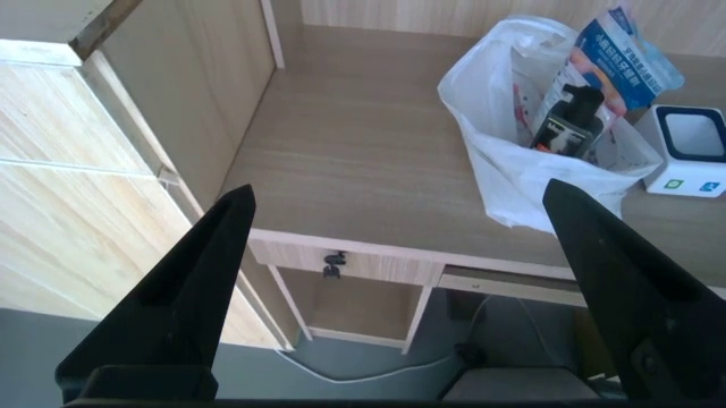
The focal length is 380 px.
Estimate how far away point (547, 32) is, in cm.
52.1
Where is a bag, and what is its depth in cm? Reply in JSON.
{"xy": [520, 51], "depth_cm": 57.0}
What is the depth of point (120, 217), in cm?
46.6
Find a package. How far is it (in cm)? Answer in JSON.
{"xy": [614, 62], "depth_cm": 45.3}
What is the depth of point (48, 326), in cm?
111.7
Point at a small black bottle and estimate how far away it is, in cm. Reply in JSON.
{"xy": [571, 128], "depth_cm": 44.9}
